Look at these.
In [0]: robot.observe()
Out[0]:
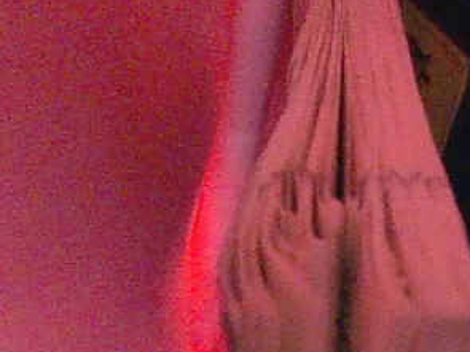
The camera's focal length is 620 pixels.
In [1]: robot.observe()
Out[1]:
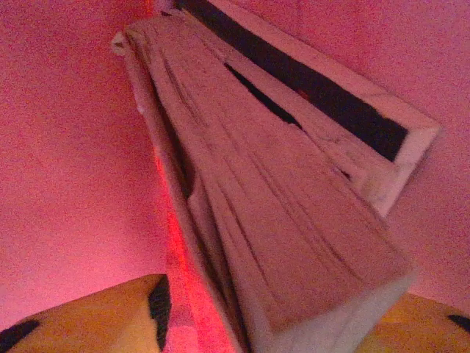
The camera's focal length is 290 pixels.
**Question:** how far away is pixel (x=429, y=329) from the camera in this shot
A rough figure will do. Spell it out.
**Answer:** fifty-eight millimetres

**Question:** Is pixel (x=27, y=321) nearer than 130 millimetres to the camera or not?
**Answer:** yes

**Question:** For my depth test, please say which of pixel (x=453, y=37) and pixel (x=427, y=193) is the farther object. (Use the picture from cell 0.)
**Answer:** pixel (x=453, y=37)

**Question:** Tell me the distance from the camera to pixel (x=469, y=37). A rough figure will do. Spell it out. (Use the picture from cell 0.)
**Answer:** one hundred millimetres

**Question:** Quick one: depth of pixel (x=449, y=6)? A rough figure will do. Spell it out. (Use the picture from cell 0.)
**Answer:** one hundred four millimetres

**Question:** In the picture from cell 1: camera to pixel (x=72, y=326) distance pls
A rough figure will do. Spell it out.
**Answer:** sixty-two millimetres

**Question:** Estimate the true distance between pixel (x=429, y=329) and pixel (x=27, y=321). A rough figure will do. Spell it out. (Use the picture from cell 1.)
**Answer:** eighty-seven millimetres

